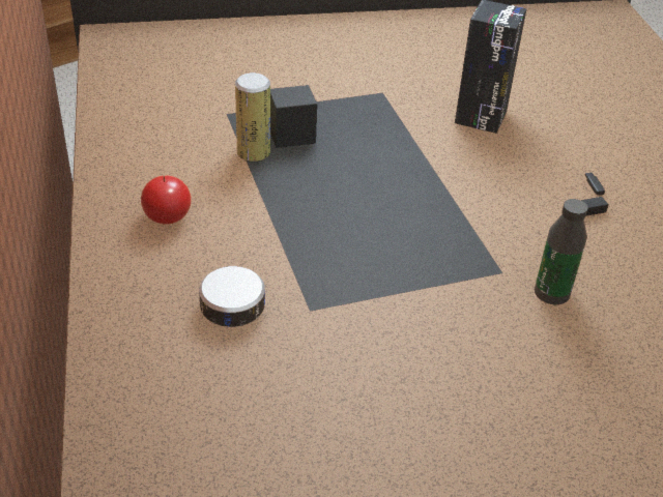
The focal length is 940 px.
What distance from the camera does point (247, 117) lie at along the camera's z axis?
4.651 feet

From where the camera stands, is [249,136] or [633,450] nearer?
[633,450]

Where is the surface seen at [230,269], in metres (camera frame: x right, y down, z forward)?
(-0.133, 0.028, 1.235)

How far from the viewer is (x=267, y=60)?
1715 mm

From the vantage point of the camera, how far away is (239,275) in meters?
1.226

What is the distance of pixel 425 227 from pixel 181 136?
0.436m

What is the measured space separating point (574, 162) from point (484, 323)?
419 millimetres

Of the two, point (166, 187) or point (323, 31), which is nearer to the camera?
point (166, 187)

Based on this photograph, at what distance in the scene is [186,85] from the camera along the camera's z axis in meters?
1.639

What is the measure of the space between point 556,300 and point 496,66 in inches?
16.96

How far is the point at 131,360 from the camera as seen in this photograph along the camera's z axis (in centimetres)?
115.4

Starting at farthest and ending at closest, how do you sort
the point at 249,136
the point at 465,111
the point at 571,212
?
the point at 465,111 → the point at 249,136 → the point at 571,212

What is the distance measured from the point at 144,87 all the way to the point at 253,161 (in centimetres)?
29.4

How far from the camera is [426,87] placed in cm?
166.8

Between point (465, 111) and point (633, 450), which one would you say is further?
point (465, 111)

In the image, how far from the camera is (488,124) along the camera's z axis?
1561mm

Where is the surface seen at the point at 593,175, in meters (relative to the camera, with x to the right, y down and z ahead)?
(0.412, -0.115, 1.476)

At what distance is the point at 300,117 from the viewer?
4.858 feet

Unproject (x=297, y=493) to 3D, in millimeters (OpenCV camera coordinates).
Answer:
(-37, 267, 1021)

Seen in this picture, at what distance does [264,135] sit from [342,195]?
0.506 ft

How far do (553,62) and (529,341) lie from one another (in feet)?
2.418

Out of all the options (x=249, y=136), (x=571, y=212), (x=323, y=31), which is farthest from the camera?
(x=323, y=31)

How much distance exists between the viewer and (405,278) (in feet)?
4.227
